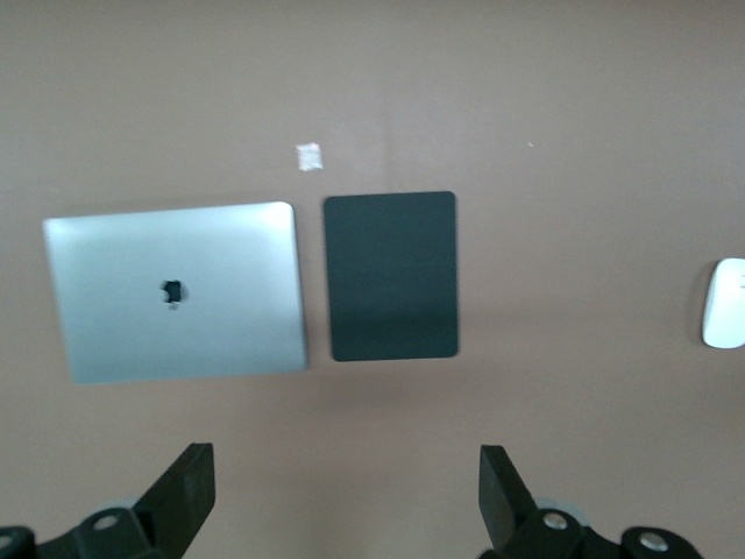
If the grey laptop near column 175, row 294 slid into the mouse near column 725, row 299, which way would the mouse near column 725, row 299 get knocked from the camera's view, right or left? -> Right
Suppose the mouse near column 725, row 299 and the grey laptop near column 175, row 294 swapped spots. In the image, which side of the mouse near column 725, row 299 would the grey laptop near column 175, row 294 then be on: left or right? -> Right
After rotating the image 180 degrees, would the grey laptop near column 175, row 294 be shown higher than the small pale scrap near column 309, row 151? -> Yes
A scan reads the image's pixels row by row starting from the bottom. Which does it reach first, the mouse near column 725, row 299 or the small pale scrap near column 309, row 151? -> The mouse
